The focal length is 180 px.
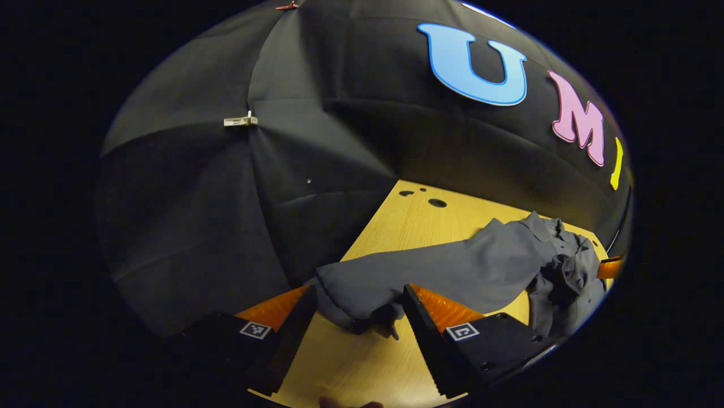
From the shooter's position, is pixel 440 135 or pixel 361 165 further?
pixel 361 165

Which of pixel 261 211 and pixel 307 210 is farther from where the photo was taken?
pixel 307 210

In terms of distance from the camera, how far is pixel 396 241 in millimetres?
323

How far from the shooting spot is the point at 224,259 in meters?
0.404

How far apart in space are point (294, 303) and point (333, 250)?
0.567m

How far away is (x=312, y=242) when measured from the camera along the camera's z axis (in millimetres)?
613

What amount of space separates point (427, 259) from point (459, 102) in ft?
1.491

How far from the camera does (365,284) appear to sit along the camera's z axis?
20.7 centimetres

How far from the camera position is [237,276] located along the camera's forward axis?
1.438 feet

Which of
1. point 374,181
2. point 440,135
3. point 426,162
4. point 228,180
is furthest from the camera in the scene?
point 374,181

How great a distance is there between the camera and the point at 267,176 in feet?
1.562

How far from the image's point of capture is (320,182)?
0.559 meters

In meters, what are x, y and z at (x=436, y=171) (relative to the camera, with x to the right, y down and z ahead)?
(0.244, -0.135, 0.545)

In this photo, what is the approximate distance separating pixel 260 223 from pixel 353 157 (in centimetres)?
37.3

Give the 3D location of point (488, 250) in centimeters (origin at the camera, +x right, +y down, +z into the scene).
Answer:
(23.7, 8.9, 26.8)

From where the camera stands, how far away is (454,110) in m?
0.380

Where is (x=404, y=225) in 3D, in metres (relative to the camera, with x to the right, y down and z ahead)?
(0.091, 0.043, 0.374)

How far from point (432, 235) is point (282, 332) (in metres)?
0.330

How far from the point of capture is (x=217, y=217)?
1.239ft

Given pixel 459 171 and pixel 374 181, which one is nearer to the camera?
pixel 459 171

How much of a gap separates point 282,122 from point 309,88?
0.152 meters

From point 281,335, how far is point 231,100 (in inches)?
21.62

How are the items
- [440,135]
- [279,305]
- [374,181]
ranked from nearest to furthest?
[279,305]
[440,135]
[374,181]
